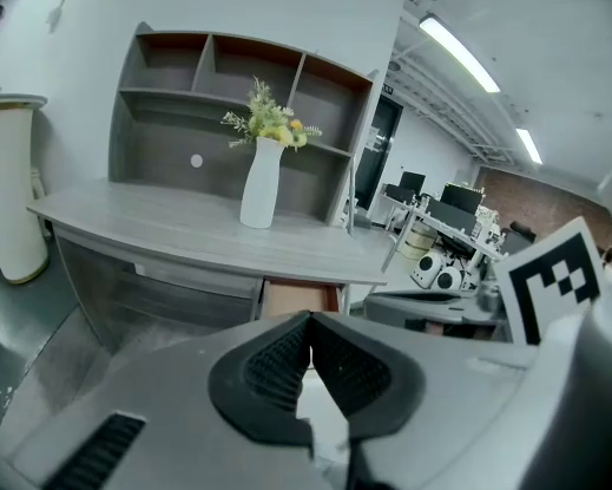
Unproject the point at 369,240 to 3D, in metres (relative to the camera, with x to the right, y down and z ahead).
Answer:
(1.079, -0.068, 2.929)

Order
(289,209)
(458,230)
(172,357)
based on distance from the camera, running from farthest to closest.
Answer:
1. (458,230)
2. (289,209)
3. (172,357)

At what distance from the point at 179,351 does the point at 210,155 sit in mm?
729

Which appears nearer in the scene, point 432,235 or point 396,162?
point 432,235

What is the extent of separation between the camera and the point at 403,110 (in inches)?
106.71

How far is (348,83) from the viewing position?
490 millimetres

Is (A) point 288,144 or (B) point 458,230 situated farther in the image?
(B) point 458,230

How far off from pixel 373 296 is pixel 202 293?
2.469 ft

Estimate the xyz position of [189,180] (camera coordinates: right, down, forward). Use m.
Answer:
(-0.473, -0.253, 0.610)

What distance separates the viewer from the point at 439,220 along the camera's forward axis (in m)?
2.069

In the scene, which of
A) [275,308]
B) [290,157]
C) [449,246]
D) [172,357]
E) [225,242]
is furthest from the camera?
[449,246]

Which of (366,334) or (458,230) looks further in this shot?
(458,230)

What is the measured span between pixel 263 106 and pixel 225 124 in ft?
1.025

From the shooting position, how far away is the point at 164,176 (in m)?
0.580

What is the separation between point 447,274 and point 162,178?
2396 mm

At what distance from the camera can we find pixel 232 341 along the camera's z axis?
0.073 m

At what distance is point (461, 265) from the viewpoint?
2239mm

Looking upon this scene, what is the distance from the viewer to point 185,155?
567mm

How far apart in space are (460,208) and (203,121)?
106.26 inches

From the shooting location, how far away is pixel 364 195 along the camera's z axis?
3.450 meters

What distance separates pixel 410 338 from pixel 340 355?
3.5cm

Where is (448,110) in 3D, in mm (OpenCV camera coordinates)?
(2805, -2516, 2316)

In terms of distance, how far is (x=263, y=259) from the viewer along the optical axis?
1.196ft
